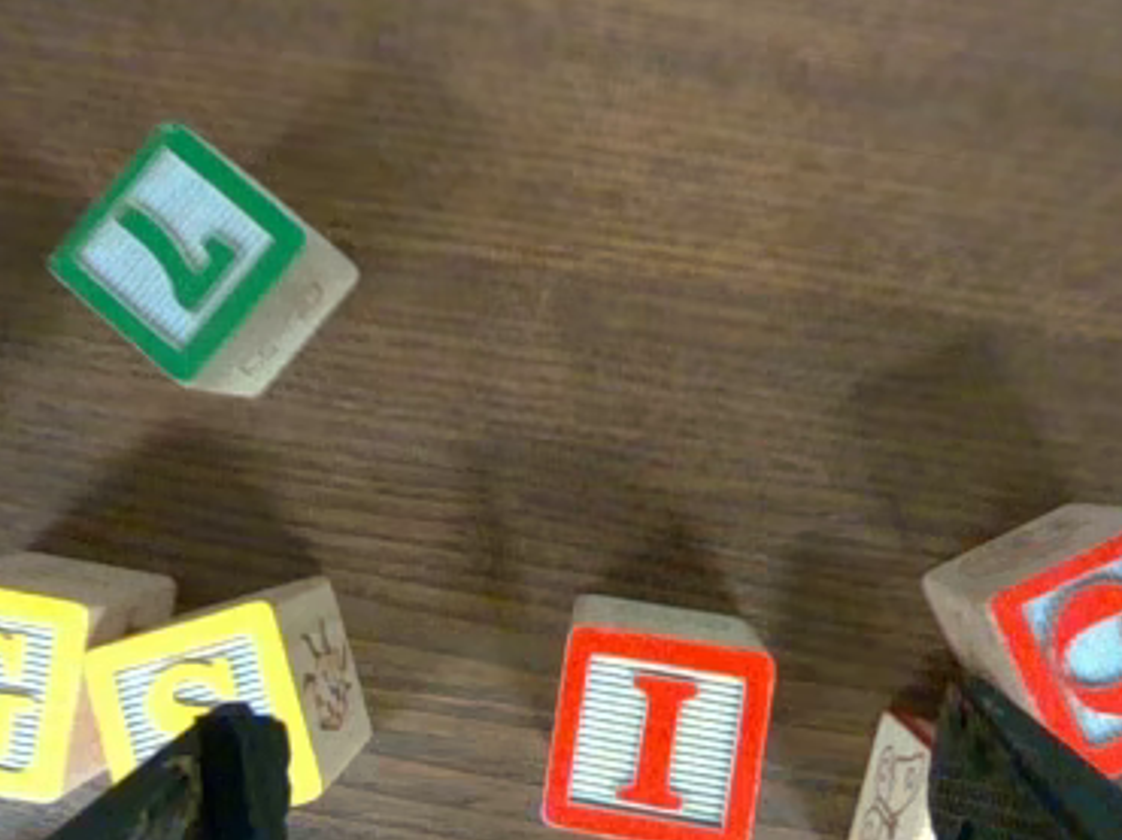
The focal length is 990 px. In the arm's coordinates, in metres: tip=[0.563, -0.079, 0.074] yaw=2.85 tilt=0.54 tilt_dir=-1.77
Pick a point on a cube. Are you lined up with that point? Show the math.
Cube: pixel (671, 665)
Going straight down, the gripper lands at: (584, 666)
Error right in the picture ≈ 0.012 m
Error up in the picture ≈ 0.001 m
Picture right, in the arm's axes = (cos(yaw), sin(yaw)) = (cos(2.85), sin(2.85)) = (-0.958, 0.287)
Picture up, in the arm's axes = (-sin(yaw), cos(yaw)) = (-0.287, -0.958)
Move = error right · picture right + error up · picture up = 0.012 · (-0.958, 0.287) + 0.001 · (-0.287, -0.958) = (-0.012, 0.002) m
Goal = tip + move = (0.563, -0.079) + (-0.012, 0.002) = (0.551, -0.077) m
Distance to move = √((-0.012)² + 0.002²) = 0.012 m
Lined up (within 0.02 m)? 0.012 < 0.02, so yes
